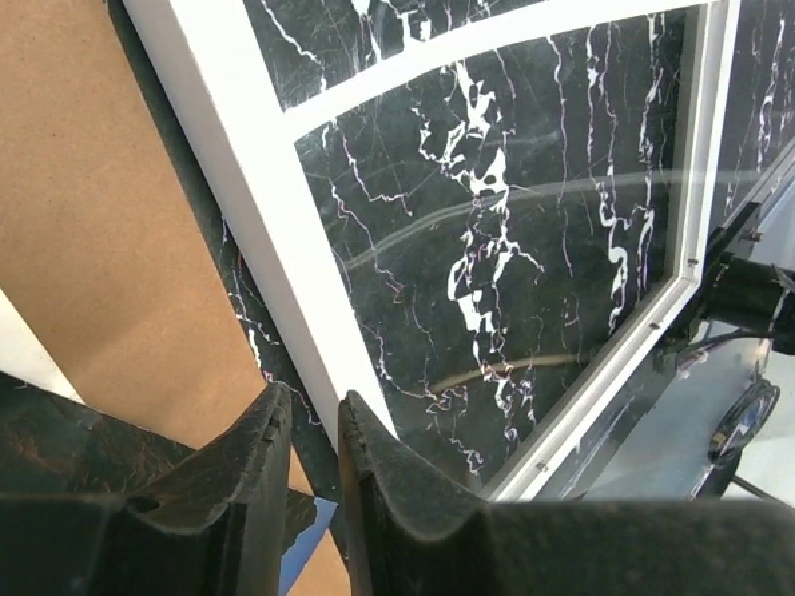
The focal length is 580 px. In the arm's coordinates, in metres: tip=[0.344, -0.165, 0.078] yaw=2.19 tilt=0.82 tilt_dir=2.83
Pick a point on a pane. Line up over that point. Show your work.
Pane: at (491, 177)
Going straight down, the gripper lands at: (195, 323)
Gap right in the picture ≈ 0.161 m
Gap up in the picture ≈ 0.029 m
Picture right, in the arm's axes = (cos(yaw), sin(yaw)) = (cos(2.19), sin(2.19)) = (-0.580, 0.814)
Picture up, in the arm's axes = (-sin(yaw), cos(yaw)) = (-0.814, -0.580)
Move = gap right * picture right + gap up * picture up = 0.161 * (-0.580, 0.814) + 0.029 * (-0.814, -0.580) = (-0.117, 0.114) m
New position = tip + move = (0.344, -0.165) + (-0.117, 0.114) = (0.227, -0.051) m
Length of the move = sqrt((-0.117)^2 + 0.114^2) = 0.163 m
Lined up already (within 0.02 m)? 0.163 >= 0.02, so no
